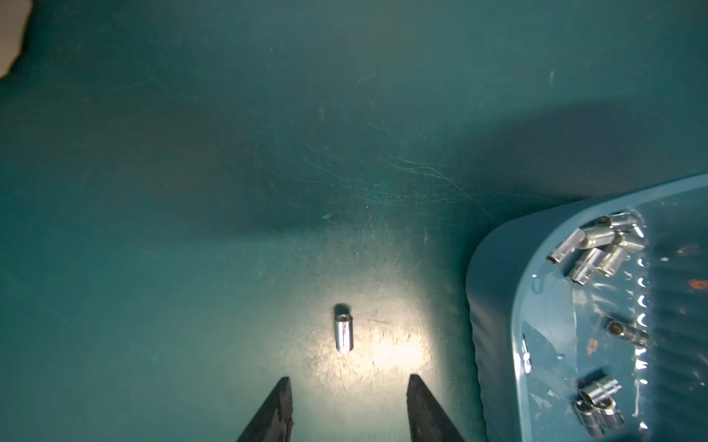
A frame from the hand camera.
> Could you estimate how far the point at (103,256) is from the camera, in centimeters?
Depth: 15.5 cm.
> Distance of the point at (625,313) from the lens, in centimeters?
Its depth is about 18.9 cm.
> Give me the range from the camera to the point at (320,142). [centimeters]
About 15.7 cm.
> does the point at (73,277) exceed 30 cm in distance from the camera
no
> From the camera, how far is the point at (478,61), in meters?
Its depth is about 0.159 m.
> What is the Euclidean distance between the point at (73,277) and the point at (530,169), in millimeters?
My estimate is 307 mm.
